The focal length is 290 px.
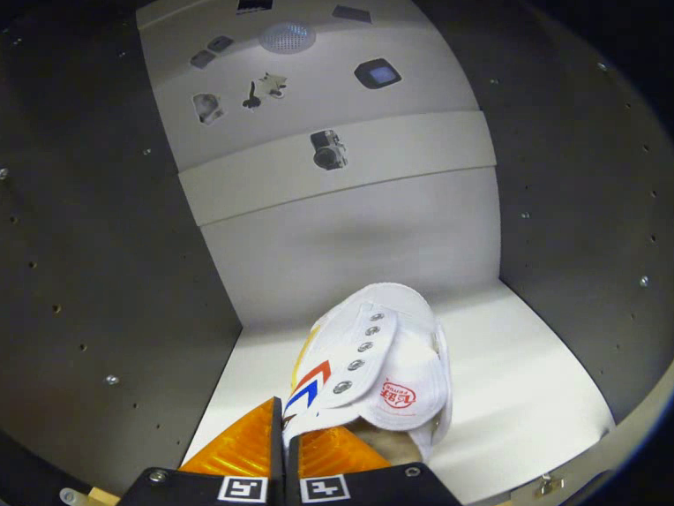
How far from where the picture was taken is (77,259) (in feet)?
0.445

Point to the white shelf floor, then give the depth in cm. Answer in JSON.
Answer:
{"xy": [508, 374], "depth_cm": 21.1}

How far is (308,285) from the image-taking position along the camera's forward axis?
343 mm

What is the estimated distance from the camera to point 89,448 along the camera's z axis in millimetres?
87

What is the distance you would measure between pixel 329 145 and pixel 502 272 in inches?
10.86

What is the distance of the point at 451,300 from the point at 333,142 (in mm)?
251

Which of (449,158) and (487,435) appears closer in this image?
(487,435)

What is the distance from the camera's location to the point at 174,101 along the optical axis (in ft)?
0.824

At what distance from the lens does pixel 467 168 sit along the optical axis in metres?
0.293

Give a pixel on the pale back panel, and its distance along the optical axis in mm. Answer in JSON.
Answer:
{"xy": [357, 233], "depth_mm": 321}

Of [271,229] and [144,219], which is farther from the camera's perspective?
[271,229]

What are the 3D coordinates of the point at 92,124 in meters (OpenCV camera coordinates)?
(-0.194, -0.136, 0.153)

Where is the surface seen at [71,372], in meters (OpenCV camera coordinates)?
(-0.160, 0.081, 0.106)

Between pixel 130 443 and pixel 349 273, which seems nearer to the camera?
pixel 130 443

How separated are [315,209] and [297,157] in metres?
0.067

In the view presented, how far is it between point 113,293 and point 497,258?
1.349 feet

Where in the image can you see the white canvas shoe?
(377, 366)

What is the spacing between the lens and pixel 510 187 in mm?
274

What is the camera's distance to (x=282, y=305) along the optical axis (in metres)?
0.351

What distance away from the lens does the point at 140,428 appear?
141mm
